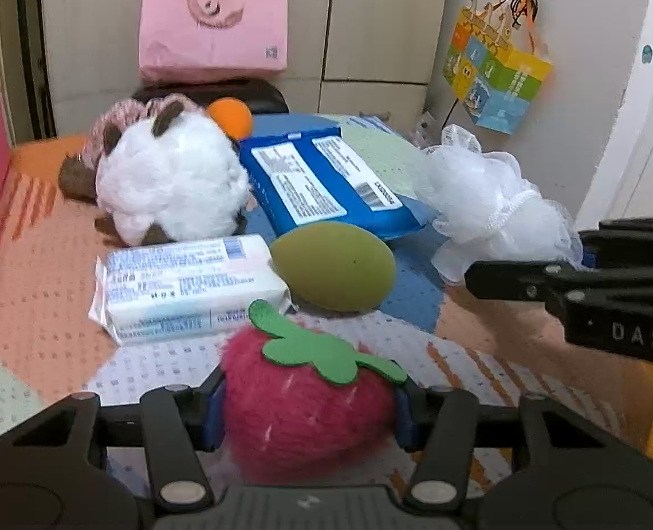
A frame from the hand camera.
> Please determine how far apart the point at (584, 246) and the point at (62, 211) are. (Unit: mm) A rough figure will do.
Measured point to point, the point at (584, 246) and the point at (62, 211) are 315 mm apart.
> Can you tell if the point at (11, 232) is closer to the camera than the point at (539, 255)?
no
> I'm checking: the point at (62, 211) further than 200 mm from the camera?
yes
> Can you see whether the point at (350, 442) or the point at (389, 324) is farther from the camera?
Of the point at (350, 442) and the point at (389, 324), the more remote from the camera is the point at (389, 324).
